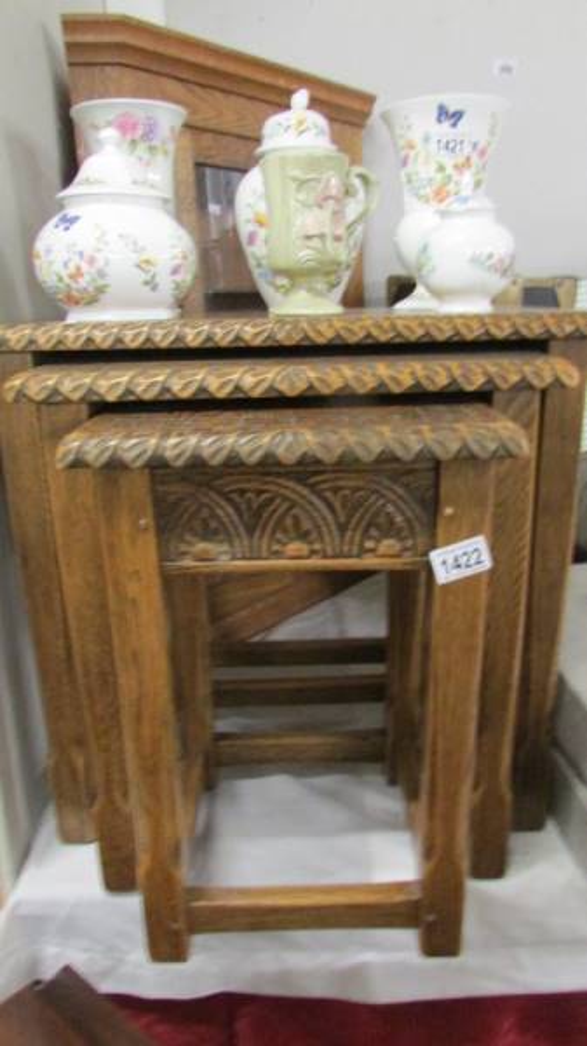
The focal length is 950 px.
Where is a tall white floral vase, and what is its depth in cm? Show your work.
Pixel: (439, 166)
Edge pixels: (403, 307), (458, 95)
Size in pixels = sqrt((458 - 403)**2 + (307 - 95)**2) = 219 px
Actual size ~ 21.9 cm
Depth = focal length * actual size / size in pixels = 950 * 21.9 / 219 = 95.0 cm
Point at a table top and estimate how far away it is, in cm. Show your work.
Pixel: (293, 438)
Edge pixels: (60, 445), (523, 431)
Size in pixels = sqrt((523 - 60)**2 + (445 - 431)**2) = 463 px
Actual size ~ 31.1 cm
Depth = focal length * actual size / size in pixels = 950 * 31.1 / 463 = 63.8 cm
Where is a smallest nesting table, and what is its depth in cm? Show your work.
Pixel: (293, 525)
Edge pixels: (288, 410), (293, 928)
Size in pixels = sqrt((293 - 288)**2 + (928 - 410)**2) = 518 px
Actual size ~ 37.1 cm
Depth = focal length * actual size / size in pixels = 950 * 37.1 / 518 = 68.0 cm
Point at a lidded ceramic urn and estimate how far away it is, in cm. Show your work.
Pixel: (302, 213)
Edge pixels: (302, 91), (303, 314)
Size in pixels = sqrt((303 - 302)**2 + (314 - 91)**2) = 223 px
Actual size ~ 19.4 cm
Depth = focal length * actual size / size in pixels = 950 * 19.4 / 223 = 82.6 cm
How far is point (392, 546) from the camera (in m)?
0.685
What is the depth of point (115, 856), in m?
0.863
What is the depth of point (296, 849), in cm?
93.0
